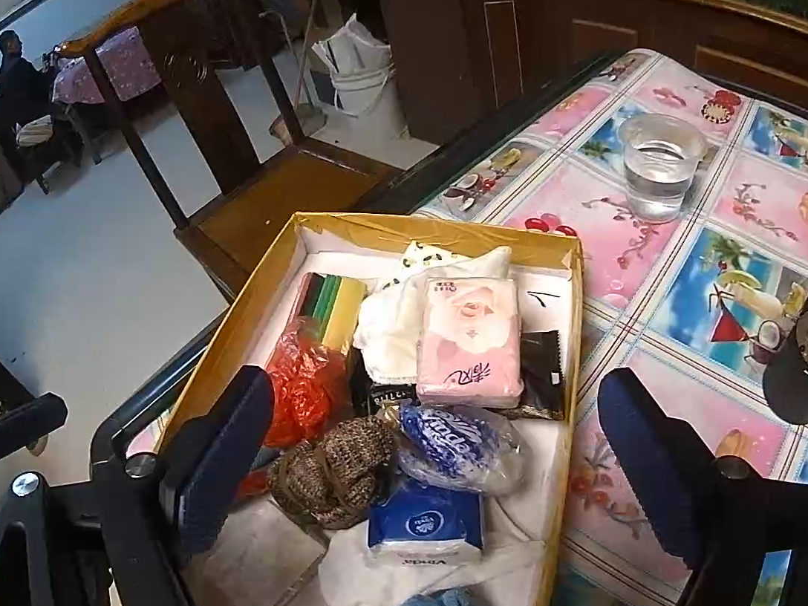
Looking at the pink tissue pack at column 468, row 356, how wide is it?
=> approximately 5.4 cm
Which is closer to where the photo was taken from, the pink tissue pack at column 468, row 356 or the box at column 336, row 246?
=> the pink tissue pack
